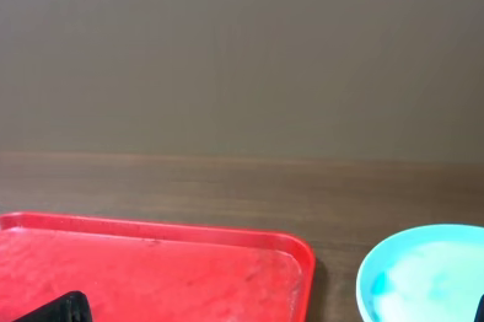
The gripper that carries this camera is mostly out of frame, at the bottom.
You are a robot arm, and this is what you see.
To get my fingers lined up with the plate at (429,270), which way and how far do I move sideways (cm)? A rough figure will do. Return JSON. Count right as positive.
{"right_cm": 13}

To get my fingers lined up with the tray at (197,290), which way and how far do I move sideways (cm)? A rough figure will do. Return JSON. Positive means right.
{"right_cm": -8}

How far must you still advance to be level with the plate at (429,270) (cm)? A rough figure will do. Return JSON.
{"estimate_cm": 22}

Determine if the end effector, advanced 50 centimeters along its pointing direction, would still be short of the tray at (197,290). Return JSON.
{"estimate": false}

